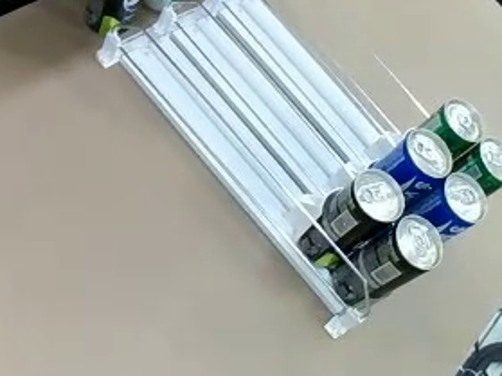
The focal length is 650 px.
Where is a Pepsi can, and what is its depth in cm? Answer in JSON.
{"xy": [420, 161], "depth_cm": 60.6}
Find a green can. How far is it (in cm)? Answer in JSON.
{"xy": [456, 123], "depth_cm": 62.7}
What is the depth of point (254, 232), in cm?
64.3
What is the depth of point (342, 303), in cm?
64.8
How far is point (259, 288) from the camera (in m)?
0.623
